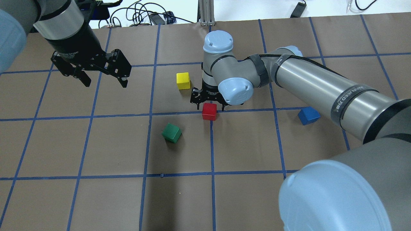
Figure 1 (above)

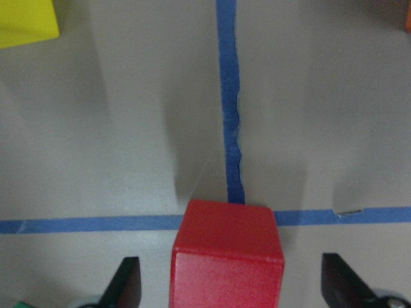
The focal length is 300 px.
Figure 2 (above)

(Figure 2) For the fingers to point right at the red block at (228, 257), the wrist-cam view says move up.
